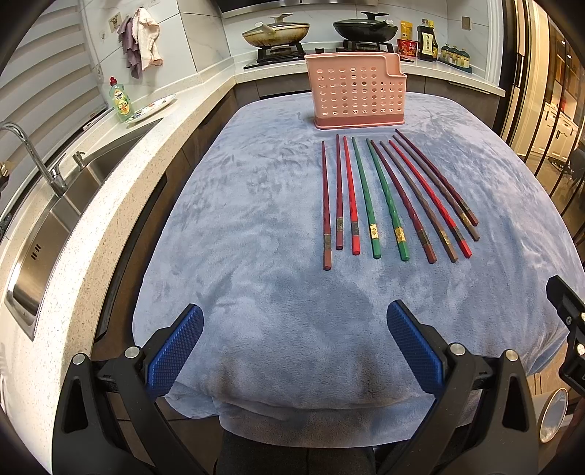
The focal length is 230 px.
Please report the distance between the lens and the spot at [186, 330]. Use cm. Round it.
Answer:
9 centimeters
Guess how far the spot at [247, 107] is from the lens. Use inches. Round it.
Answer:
22 inches
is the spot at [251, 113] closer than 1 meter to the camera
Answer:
yes
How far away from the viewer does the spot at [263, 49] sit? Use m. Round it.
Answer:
0.77 meters
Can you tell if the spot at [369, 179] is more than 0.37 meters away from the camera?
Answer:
no
